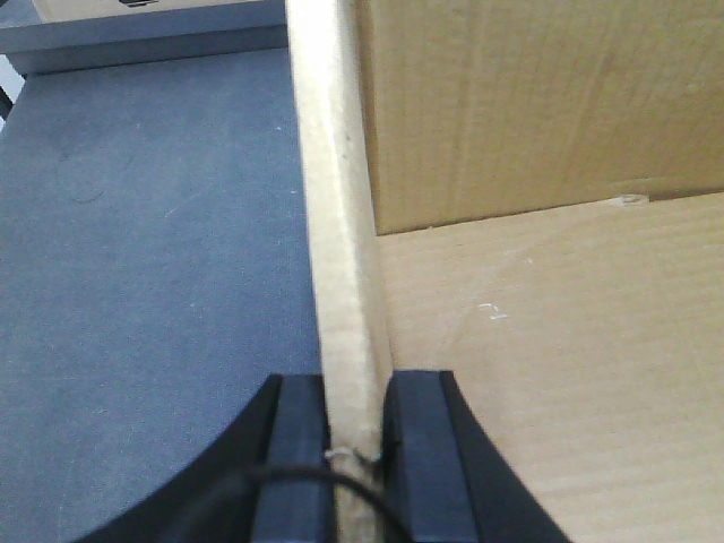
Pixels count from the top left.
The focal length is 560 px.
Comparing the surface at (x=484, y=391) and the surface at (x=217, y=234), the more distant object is the surface at (x=217, y=234).
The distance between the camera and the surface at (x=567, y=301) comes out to 12.0 inches.
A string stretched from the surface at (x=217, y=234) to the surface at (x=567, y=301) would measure 16.0 inches.
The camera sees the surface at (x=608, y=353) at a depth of 11.3 inches.
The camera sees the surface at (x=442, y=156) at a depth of 11.2 inches.
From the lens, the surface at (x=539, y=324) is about 11.7 inches away.
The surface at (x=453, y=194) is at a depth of 12.2 inches.
